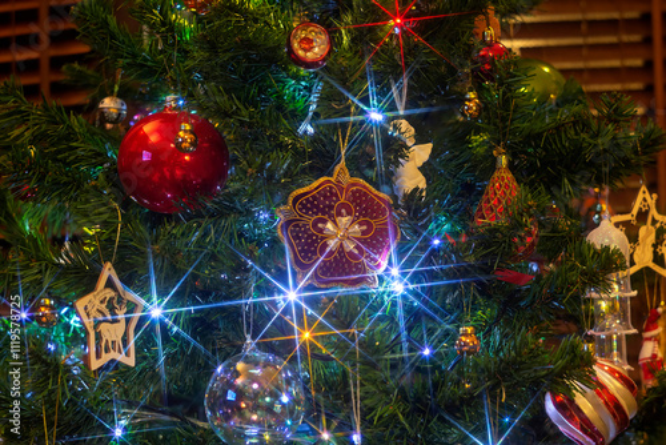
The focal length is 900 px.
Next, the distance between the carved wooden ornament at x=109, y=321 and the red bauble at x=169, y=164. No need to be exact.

roughly 12 centimetres

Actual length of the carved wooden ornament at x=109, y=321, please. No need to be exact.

roughly 7 centimetres

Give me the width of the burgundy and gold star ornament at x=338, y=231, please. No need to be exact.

roughly 9 centimetres

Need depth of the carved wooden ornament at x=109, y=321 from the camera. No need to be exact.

roughly 65 centimetres

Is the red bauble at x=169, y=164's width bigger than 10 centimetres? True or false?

false

